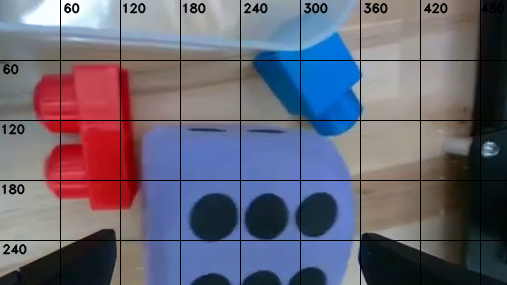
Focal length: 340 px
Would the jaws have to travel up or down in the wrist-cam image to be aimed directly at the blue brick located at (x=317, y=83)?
Up.
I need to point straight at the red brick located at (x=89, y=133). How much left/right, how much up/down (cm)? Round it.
6cm left; 3cm up.
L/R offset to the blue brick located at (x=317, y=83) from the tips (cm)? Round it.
4cm right.
